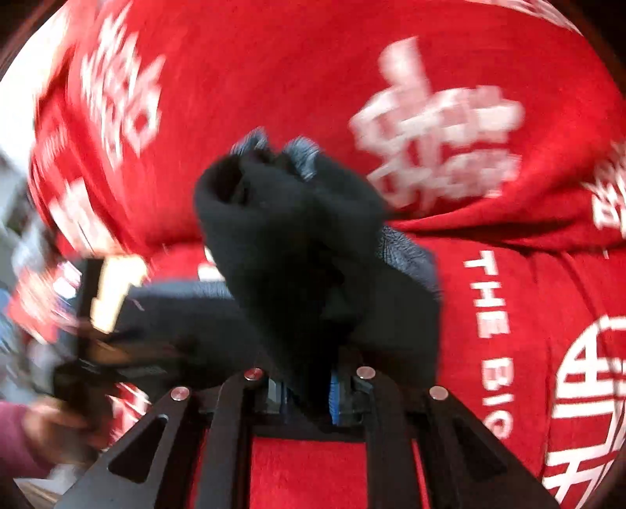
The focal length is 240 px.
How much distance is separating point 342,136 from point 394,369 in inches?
7.90

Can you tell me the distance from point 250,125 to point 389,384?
0.806 ft

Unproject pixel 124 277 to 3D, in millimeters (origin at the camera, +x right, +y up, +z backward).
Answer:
(-498, -29, -511)

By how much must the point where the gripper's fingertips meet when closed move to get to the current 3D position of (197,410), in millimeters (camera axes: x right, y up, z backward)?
(-37, -10, 67)

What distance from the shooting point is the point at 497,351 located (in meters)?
0.172

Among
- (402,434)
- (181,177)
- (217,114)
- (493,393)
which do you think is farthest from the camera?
(181,177)

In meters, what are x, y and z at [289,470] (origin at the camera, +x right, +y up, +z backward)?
(-0.019, -0.204, -0.176)

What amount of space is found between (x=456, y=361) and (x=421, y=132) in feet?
0.704

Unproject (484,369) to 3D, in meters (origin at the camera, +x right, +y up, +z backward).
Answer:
(0.169, -0.099, -0.170)

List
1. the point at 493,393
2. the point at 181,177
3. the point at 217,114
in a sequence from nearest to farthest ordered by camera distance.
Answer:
the point at 493,393, the point at 217,114, the point at 181,177

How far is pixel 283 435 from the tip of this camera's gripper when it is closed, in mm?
104

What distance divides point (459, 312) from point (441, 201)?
4.69 inches

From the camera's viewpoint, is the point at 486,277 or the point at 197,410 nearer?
the point at 197,410

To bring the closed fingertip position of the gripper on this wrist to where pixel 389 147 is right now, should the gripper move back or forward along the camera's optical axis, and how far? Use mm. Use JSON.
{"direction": "forward", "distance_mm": 66}

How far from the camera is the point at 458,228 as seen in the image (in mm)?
253

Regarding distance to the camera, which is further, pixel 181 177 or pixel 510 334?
pixel 181 177

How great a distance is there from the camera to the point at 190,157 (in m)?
0.253

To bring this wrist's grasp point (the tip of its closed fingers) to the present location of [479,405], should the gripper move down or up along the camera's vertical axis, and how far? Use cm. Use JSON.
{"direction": "down", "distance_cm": 9.3}

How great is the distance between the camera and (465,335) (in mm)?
195

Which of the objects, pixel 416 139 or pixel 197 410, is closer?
pixel 197 410

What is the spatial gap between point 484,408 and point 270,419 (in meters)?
0.213

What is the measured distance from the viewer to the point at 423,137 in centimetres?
17.7

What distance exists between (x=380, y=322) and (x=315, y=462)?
15.6 centimetres

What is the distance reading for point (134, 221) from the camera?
39.8 cm

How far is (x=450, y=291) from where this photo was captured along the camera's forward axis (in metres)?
0.225

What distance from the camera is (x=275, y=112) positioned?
196 millimetres

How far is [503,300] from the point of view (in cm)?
19.6
